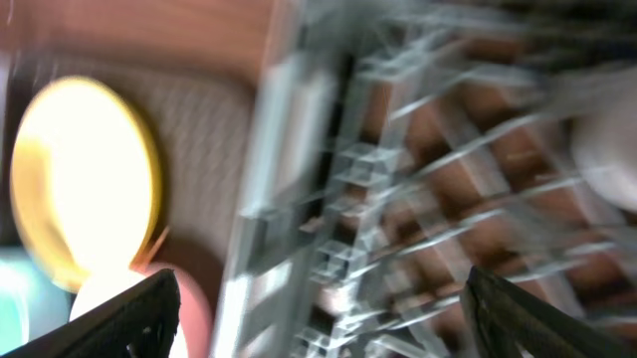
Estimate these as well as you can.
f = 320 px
What distance is the surface at [527, 115] from the camera at (metres)?

0.171

Please report the distance between the lens and the surface at [141, 234]. [metres]

0.269

Are the camera and the surface at [295, 272] separated by more than 0.09 m? (yes/no)

Yes

Which is farther out, the surface at [136, 22] or the surface at [387, 256]?

surface at [136, 22]

